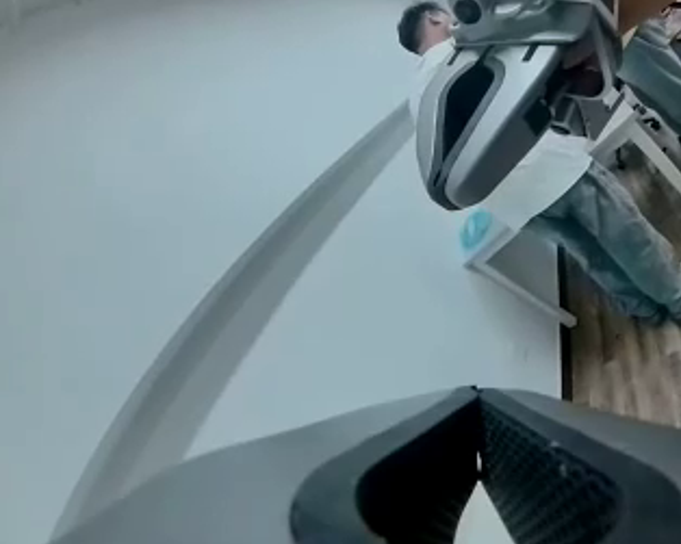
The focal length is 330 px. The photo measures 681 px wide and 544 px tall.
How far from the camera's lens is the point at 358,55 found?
5.896 feet

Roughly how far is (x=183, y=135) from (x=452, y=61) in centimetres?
113.2

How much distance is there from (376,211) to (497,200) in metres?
0.675

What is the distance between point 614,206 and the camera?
2.233 ft

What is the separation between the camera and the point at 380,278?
4.108ft

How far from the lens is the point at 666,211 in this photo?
998 millimetres

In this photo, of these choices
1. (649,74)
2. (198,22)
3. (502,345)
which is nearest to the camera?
(649,74)

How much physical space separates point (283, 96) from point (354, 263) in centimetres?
78.4

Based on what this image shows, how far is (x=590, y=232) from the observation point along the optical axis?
0.771 meters

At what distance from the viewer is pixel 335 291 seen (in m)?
1.174

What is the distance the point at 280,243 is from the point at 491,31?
108.9 centimetres

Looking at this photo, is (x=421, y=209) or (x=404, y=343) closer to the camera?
(x=404, y=343)

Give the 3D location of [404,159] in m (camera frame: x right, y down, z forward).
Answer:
(0.312, -0.595, 1.659)

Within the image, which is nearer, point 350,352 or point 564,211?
point 564,211

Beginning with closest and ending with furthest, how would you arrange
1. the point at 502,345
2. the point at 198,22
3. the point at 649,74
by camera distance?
the point at 649,74 < the point at 502,345 < the point at 198,22

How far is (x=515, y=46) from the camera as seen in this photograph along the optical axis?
14.0 cm

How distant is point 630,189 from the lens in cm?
130.4

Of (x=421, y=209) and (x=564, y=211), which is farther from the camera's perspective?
(x=421, y=209)

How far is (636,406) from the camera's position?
2.771 feet

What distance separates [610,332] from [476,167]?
1489 millimetres

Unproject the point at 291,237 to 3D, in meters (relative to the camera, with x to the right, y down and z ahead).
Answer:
(-0.175, -0.121, 1.228)

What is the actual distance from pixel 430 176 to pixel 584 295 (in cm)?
168.4

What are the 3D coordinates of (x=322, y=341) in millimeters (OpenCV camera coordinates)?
(-61, 216, 1078)
